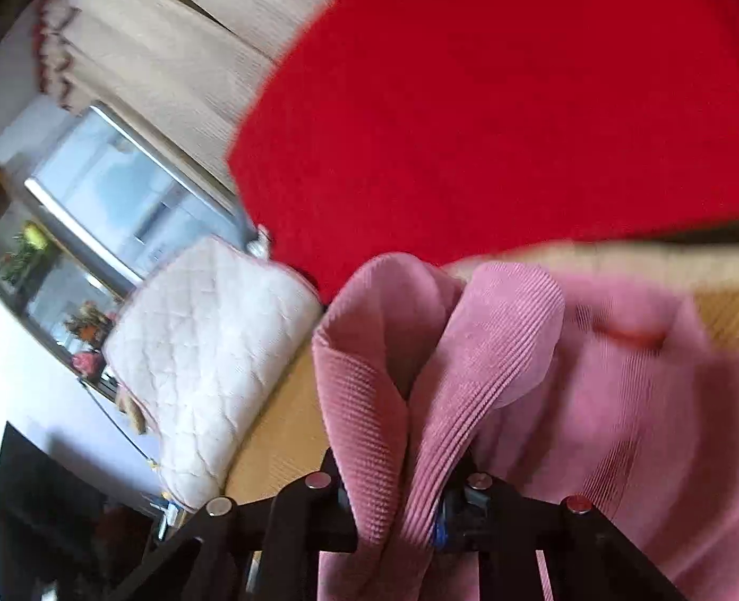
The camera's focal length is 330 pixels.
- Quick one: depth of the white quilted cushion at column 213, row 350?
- It's 22.6 inches away.
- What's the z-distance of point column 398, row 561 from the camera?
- Maybe 2.6 inches.
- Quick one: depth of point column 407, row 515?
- Somewhere near 2.8 inches.
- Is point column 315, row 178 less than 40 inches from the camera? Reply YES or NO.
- YES
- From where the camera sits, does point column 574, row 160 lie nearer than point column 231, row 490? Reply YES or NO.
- YES
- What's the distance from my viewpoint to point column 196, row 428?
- Roughly 18.4 inches from the viewpoint.
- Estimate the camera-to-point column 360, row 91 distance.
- I'd estimate 15.7 inches.
